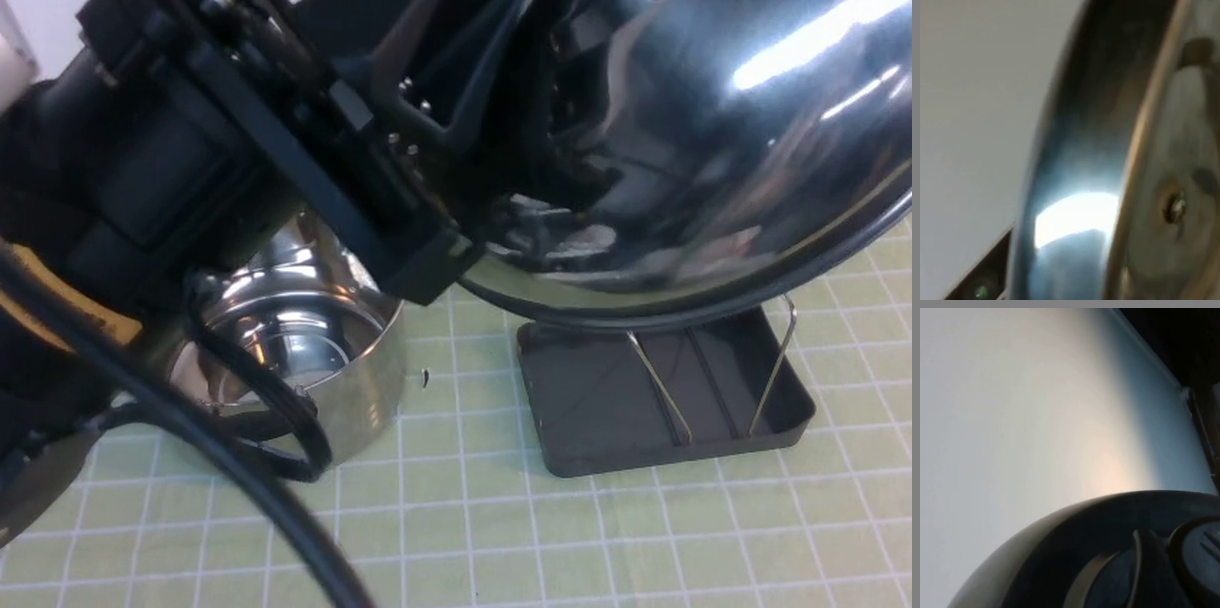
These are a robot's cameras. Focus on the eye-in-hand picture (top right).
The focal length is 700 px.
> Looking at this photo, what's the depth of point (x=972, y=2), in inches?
The depth is 27.0 in.
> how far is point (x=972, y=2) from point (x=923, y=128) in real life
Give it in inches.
They're about 5.2 in apart.
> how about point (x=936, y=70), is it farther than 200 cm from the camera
no
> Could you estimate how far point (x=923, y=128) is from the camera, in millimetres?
712 mm.
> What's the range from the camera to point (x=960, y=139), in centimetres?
It's roughly 70.4 cm from the lens.
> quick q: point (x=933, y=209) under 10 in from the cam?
no
